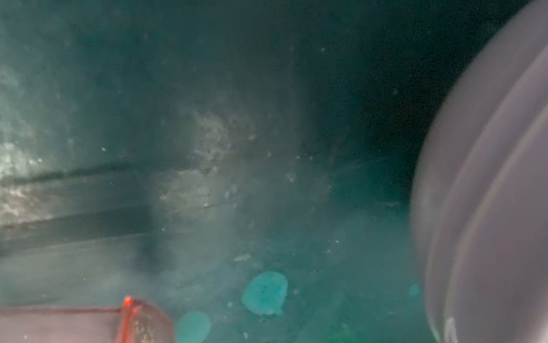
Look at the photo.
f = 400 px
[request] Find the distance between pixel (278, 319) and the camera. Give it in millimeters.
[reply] 148mm
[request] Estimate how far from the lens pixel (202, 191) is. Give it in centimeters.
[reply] 11.3cm
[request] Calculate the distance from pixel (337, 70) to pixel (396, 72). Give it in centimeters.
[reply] 1.8cm
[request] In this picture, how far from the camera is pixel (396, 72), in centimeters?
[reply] 12.3cm
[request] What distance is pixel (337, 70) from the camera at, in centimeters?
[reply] 11.6cm
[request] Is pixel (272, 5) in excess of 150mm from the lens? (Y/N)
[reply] N
